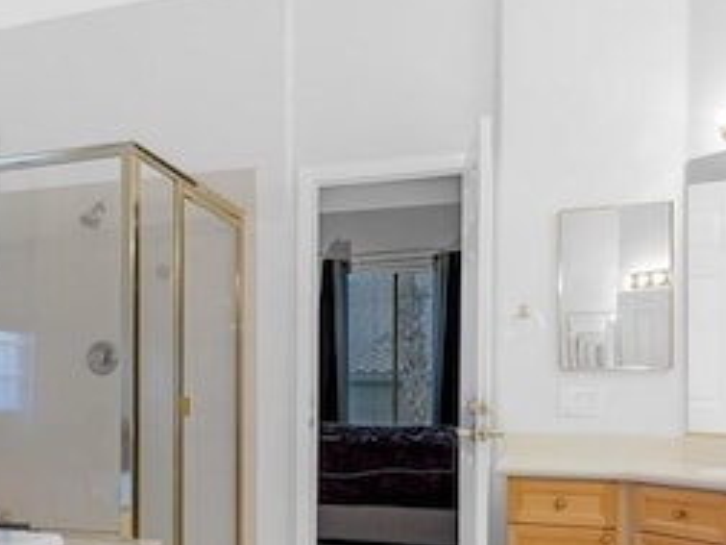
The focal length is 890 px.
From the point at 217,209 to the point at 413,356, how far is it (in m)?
3.53

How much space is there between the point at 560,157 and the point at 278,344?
1.31m

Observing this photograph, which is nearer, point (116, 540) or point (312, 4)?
point (116, 540)

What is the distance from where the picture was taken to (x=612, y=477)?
3.12m

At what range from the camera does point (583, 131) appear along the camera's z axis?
12.2ft

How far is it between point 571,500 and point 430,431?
9.13 feet

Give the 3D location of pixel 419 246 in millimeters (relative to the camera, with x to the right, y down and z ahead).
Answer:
(374, -171, 7005)

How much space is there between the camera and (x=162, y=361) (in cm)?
328

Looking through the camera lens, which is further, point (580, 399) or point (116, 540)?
point (580, 399)

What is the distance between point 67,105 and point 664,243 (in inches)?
102

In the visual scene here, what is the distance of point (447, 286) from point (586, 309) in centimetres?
320

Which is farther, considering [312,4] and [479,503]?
[312,4]

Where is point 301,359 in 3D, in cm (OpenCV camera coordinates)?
(-27, 37, 380)

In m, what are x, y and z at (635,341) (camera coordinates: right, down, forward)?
(0.97, 0.28, 3.60)

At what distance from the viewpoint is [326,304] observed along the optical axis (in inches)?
276

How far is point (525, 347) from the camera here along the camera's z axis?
3686 mm

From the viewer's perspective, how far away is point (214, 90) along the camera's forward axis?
4.02m

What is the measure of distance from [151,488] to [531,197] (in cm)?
185

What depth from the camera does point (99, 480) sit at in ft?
9.80

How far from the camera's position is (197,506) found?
3462mm

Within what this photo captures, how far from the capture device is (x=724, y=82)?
3621 millimetres
